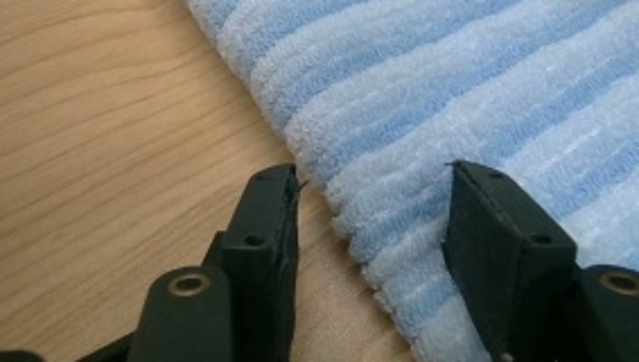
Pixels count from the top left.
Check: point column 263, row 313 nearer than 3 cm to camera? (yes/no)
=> No
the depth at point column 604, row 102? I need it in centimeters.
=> 11.0
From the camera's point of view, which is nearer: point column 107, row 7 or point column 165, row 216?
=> point column 165, row 216
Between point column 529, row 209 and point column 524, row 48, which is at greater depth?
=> point column 524, row 48
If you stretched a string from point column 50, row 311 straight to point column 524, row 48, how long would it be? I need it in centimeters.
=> 12.6
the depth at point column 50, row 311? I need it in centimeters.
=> 11.0
